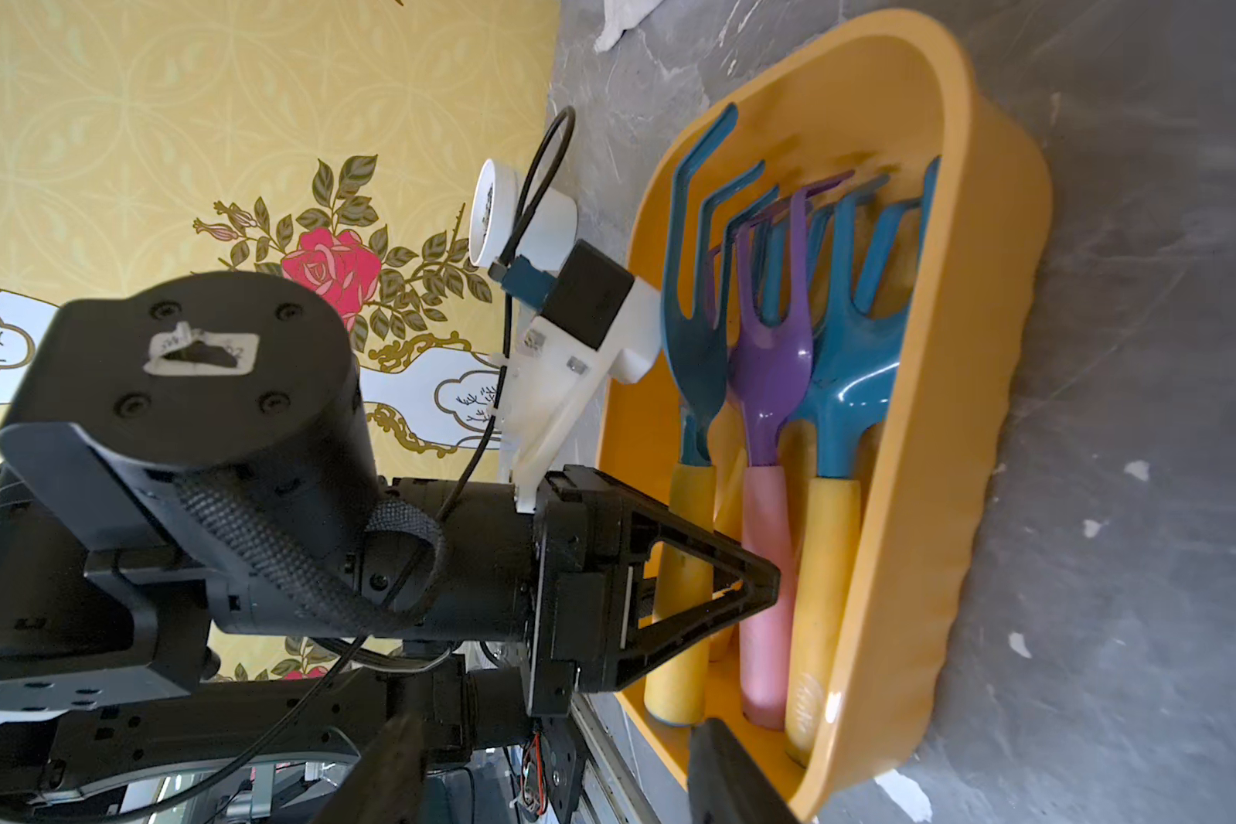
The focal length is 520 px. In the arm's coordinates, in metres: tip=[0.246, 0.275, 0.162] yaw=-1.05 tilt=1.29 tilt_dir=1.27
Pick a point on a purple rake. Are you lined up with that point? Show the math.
Purple rake: pixel (770, 366)
Where the gripper would land if lowered straight down: (1050, 706)
Gap right in the image: about -0.047 m
Gap up in the image: about 0.116 m
Image right, in the arm's axes = (cos(yaw), sin(yaw)) = (cos(-1.05), sin(-1.05)) = (0.498, -0.867)
Image up, in the arm's axes = (-sin(yaw), cos(yaw)) = (0.867, 0.498)
Move = gap right * image right + gap up * image up = -0.047 * (0.498, -0.867) + 0.116 * (0.867, 0.498) = (0.077, 0.099) m
New position = tip + move = (0.246, 0.275) + (0.077, 0.099) = (0.323, 0.374) m
Distance to move = sqrt(0.077^2 + 0.099^2) = 0.125 m
Lined up (within 0.02 m)? 0.125 >= 0.02, so no
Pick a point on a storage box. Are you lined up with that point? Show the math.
Storage box: pixel (992, 342)
Where the gripper would land if lowered straight down: (1050, 706)
Gap right in the image: about 0.022 m (measured in the arm's xy plane; from this camera angle, the point appears left of the landing spot)
Gap up in the image: about 0.093 m
Image right, in the arm's axes = (cos(yaw), sin(yaw)) = (cos(-1.05), sin(-1.05)) = (0.498, -0.867)
Image up, in the arm's axes = (-sin(yaw), cos(yaw)) = (0.867, 0.498)
Move = gap right * image right + gap up * image up = 0.022 * (0.498, -0.867) + 0.093 * (0.867, 0.498) = (0.092, 0.027) m
New position = tip + move = (0.246, 0.275) + (0.092, 0.027) = (0.338, 0.302) m
Distance to move = sqrt(0.092^2 + 0.027^2) = 0.096 m
Lined up (within 0.02 m)? 0.096 >= 0.02, so no
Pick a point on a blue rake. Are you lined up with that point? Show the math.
Blue rake: pixel (698, 318)
Where the gripper would land if lowered straight down: (1050, 706)
Gap right in the image: about -0.053 m
Gap up in the image: about 0.133 m
Image right, in the arm's axes = (cos(yaw), sin(yaw)) = (cos(-1.05), sin(-1.05)) = (0.498, -0.867)
Image up, in the arm's axes = (-sin(yaw), cos(yaw)) = (0.867, 0.498)
Move = gap right * image right + gap up * image up = -0.053 * (0.498, -0.867) + 0.133 * (0.867, 0.498) = (0.089, 0.112) m
New position = tip + move = (0.246, 0.275) + (0.089, 0.112) = (0.335, 0.387) m
Distance to move = sqrt(0.089^2 + 0.112^2) = 0.143 m
Lined up (within 0.02 m)? 0.143 >= 0.02, so no
